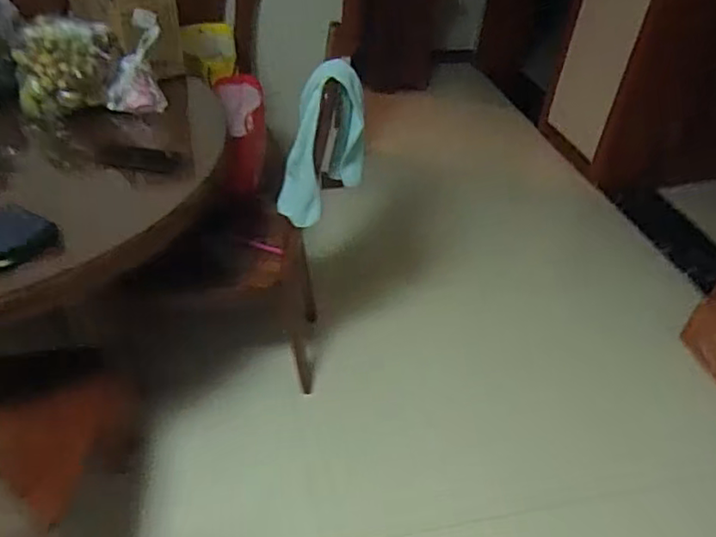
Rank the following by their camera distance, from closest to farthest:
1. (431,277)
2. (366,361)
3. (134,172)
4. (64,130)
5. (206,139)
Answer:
(64,130) → (134,172) → (206,139) → (366,361) → (431,277)

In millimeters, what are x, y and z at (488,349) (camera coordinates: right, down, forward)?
(493, 309, 2345)

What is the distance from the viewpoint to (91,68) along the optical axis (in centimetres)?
144.6

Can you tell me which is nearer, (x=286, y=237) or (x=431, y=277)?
(x=286, y=237)

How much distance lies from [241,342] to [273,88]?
1080 mm

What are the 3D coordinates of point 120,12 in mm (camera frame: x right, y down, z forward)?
(-622, -671, 1592)

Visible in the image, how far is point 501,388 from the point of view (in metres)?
2.36

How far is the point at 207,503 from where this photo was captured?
178.1cm

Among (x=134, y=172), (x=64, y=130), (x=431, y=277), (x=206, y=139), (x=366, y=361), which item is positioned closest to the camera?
(x=64, y=130)

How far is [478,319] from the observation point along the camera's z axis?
2.36 m

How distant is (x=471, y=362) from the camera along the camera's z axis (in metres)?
2.31

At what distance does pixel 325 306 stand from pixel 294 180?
835 mm

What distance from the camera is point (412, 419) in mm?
2134

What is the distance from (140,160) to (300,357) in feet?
2.40

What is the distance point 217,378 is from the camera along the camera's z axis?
184.0cm

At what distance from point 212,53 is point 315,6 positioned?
0.48 meters

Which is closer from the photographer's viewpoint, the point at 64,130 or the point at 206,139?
the point at 64,130

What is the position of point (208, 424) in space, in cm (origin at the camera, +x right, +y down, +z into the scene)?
(-44.5, 46.6, 181.8)

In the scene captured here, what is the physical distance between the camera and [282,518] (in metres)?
1.85

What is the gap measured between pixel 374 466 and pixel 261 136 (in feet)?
3.70

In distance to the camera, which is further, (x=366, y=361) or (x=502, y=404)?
(x=502, y=404)

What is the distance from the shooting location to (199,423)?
1.81 m

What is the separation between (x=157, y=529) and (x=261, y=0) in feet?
6.04
